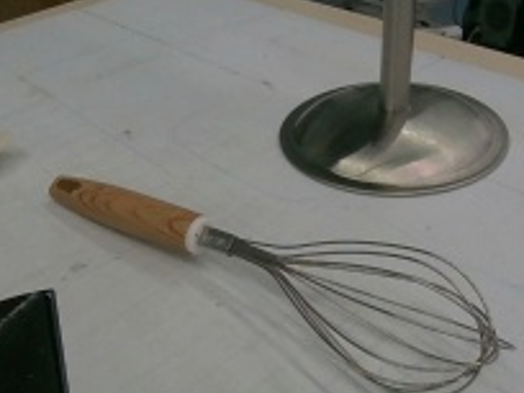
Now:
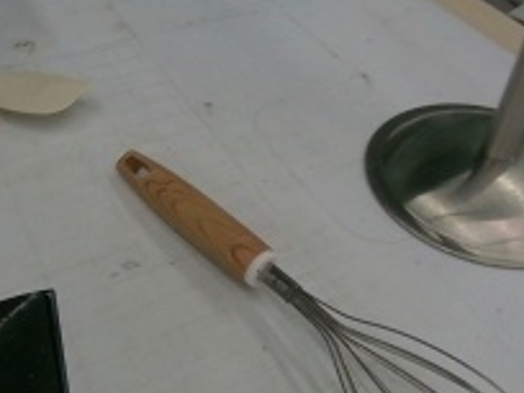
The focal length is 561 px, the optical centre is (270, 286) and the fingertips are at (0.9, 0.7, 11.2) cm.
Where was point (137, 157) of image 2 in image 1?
[68, 179]
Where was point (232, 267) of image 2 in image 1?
[173, 241]
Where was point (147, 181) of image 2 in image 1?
[80, 193]
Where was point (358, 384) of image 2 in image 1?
[312, 309]
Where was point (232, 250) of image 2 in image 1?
[169, 224]
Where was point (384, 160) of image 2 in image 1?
[298, 140]
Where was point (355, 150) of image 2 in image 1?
[270, 137]
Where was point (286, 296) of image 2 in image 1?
[227, 249]
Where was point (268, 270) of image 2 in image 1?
[205, 233]
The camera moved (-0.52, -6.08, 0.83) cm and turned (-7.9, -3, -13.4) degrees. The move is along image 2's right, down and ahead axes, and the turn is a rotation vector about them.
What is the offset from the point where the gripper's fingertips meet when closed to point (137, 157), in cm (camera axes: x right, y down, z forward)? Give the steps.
Match in image 1: (68, 179)
Lens distortion: small
Corrected for the turn = (68, 179) rotated by (7.9, 3, 13.4) degrees = (133, 57)
Parallax in y = 57 - 157 = -100 px
Pixels from centre = 57 - 286 = -229 px
Depth = (focal length * move down - pixels from centre * move ahead) / parallax = (561 * (-6.08) - (-229) * 0.83) / (-100) = (-3410.88 - (-190.07)) / (-100) = -3220.81 / (-100) = 32.2 cm
Right of the camera = (x - centre x) * depth / focal length = (137 - 270) * 32.2 / 561 = -7.6 cm
Down from the camera = (y - centre y) * depth / focal length = (157 - 286) * 32.2 / 561 = -7.4 cm
Offset = (right, down, depth) - fingertips = (-7.6, -7.4, 32.2) - (0.9, 0.7, 11.2) = (-8.5, -8.1, 21.0) cm
Is that point where the fingertips would close? no
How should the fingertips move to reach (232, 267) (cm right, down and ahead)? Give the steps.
Match in image 1: (173, 241)
Lens distortion: small
Corrected for the turn = (173, 241) rotated by (7.9, 3, 13.4) degrees = (223, 145)
Parallax in y = 145 - 267 = -122 px
Pixels from centre = 145 - 286 = -141 px
Depth = (focal length * move down - pixels from centre * move ahead) / parallax = (561 * (-6.08) - (-141) * 0.83) / (-122) = (-3410.88 - (-117.03)) / (-122) = -3293.85 / (-122) = 27.0 cm
Right of the camera = (x - centre x) * depth / focal length = (232 - 270) * 27.0 / 561 = -1.8 cm
Down from the camera = (y - centre y) * depth / focal length = (267 - 286) * 27.0 / 561 = -0.9 cm
Offset = (right, down, depth) - fingertips = (-1.8, -0.9, 27.0) - (0.9, 0.7, 11.2) = (-2.7, -1.6, 15.8) cm
Is that point where the fingertips would close? no
